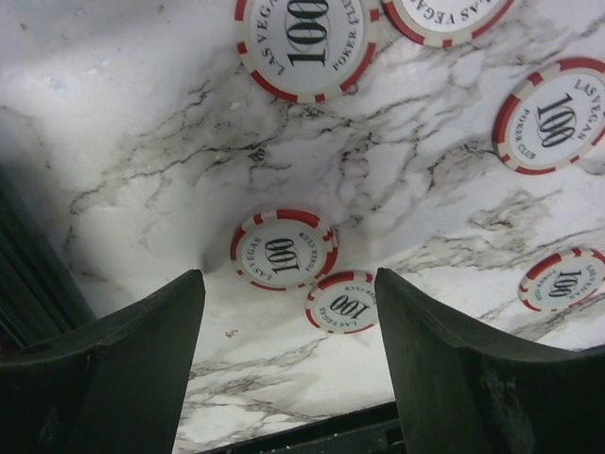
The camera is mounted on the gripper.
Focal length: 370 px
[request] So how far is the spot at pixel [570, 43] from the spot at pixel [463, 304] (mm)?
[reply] 117 millimeters
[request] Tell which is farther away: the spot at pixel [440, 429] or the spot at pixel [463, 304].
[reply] the spot at pixel [463, 304]
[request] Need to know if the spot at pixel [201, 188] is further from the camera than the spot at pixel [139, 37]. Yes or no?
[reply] yes
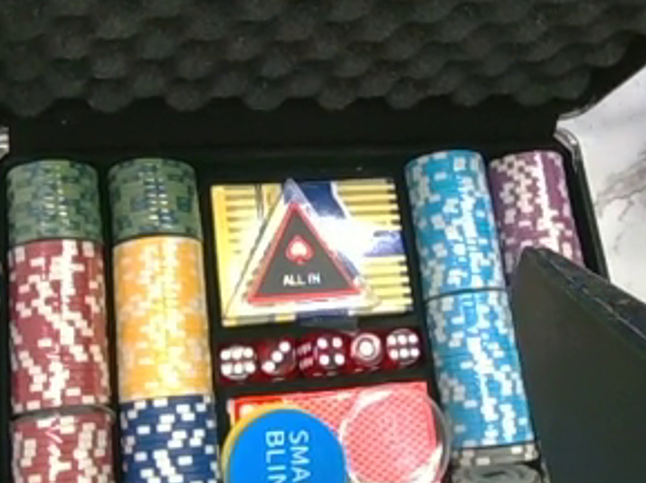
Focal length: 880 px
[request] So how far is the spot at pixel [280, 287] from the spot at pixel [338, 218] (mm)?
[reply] 47 millimeters
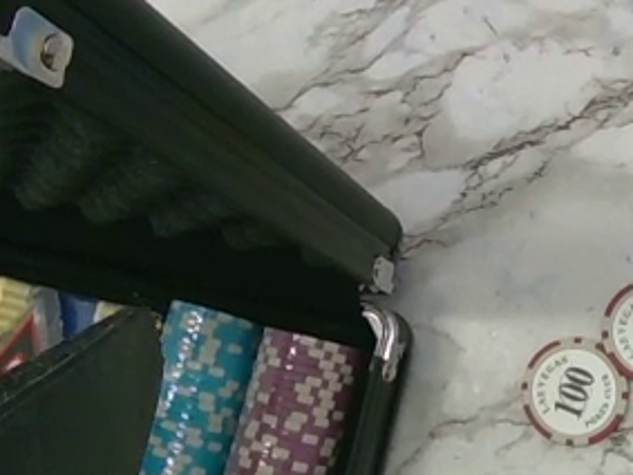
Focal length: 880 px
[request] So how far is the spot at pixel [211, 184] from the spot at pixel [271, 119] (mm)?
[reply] 27 millimeters
